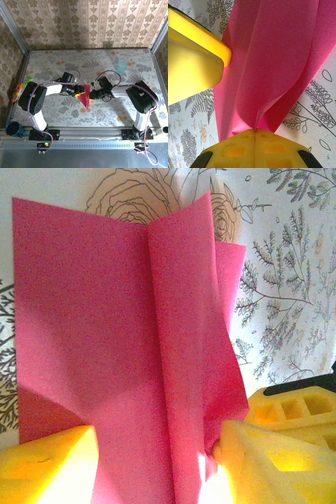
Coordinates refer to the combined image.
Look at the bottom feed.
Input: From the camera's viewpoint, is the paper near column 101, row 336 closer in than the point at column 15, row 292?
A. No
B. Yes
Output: A
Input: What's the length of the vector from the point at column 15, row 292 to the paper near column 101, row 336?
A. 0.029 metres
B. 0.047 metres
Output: A
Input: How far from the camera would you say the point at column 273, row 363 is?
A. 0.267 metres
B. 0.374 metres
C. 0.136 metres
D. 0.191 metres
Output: D
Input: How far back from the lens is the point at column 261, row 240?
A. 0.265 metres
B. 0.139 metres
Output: B
